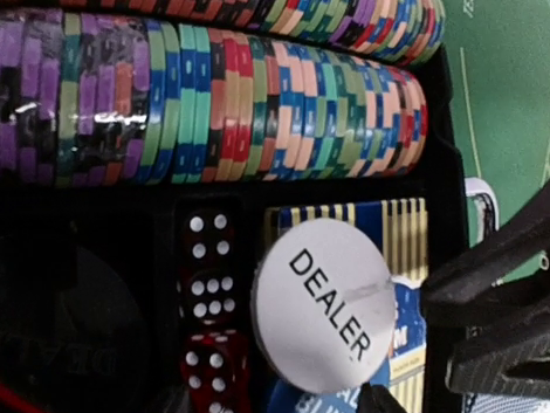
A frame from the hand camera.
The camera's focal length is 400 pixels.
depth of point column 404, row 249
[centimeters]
Maybe 13.3 centimeters.
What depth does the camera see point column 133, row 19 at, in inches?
Maybe 3.0 inches.
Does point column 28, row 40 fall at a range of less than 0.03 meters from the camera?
No
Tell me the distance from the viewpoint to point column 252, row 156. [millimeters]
Roughly 93 millimeters.
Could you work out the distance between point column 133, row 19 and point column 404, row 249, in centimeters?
That's roughly 10.9 centimeters.
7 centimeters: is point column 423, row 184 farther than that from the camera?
Yes
